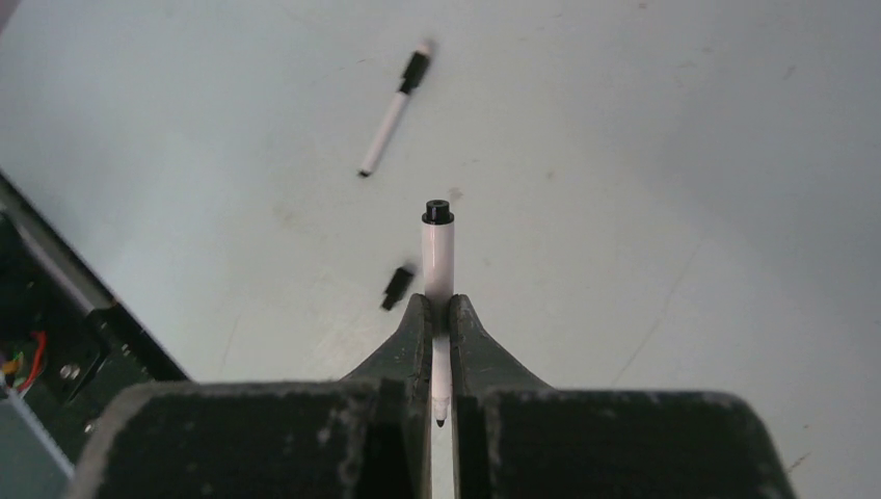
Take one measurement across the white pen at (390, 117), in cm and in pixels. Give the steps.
Physical size ≈ 11.8 cm
Endpoints: (362, 176), (428, 42)
Size in the image = sqrt((428 - 362)^2 + (176 - 42)^2) = 149 px
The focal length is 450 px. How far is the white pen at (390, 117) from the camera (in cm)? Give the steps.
Depth = focal length * physical size / size in the image = 450 * 11.8 / 149 = 35.6 cm
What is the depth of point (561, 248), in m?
0.318
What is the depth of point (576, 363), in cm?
31.2
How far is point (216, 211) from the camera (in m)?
0.390
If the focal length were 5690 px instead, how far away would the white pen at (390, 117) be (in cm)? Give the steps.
Depth = focal length * physical size / size in the image = 5690 * 11.8 / 149 = 450.6 cm
